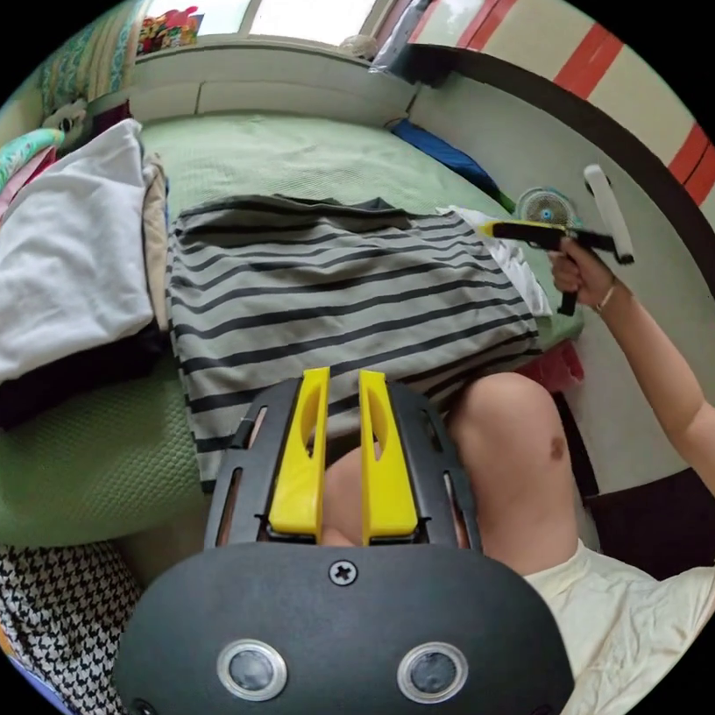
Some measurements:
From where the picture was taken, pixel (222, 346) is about 22.8 centimetres away.
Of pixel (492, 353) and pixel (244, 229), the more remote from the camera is pixel (492, 353).
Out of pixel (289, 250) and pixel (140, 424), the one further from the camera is pixel (289, 250).
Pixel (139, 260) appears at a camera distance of 17.5 centimetres.
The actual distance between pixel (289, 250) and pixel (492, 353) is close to 37.4 centimetres.
